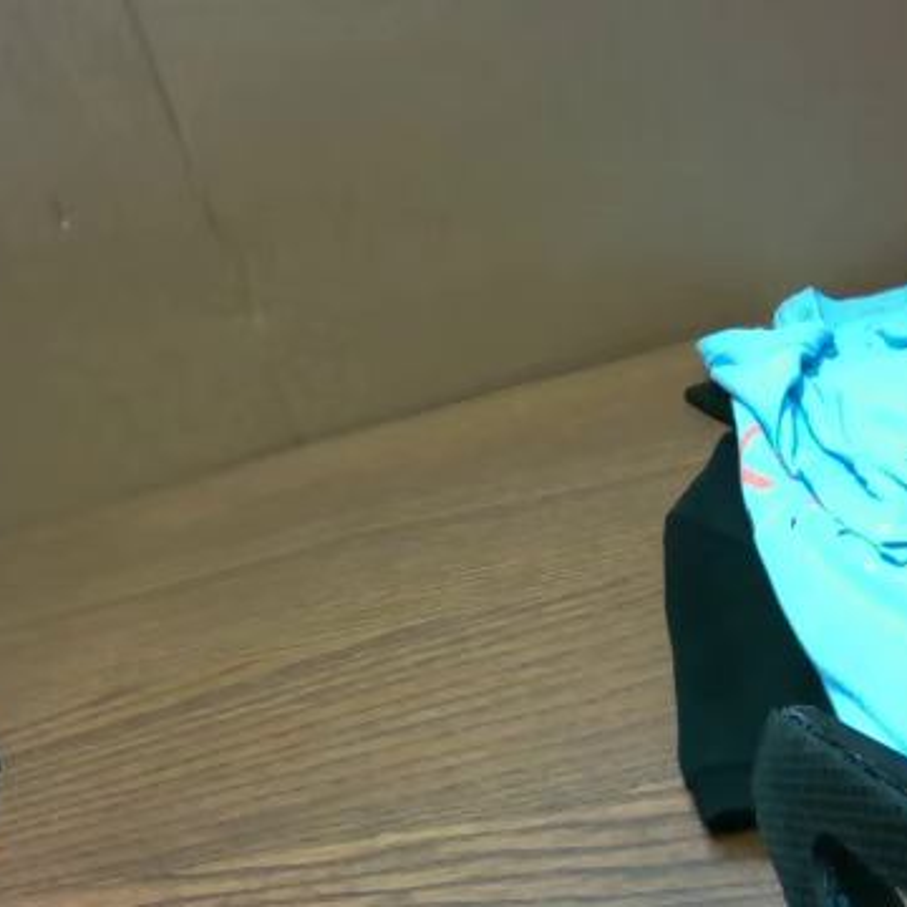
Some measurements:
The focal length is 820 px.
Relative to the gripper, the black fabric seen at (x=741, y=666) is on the right.
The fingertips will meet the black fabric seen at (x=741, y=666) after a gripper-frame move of 142 mm to the right, 136 mm down and 181 mm forward.
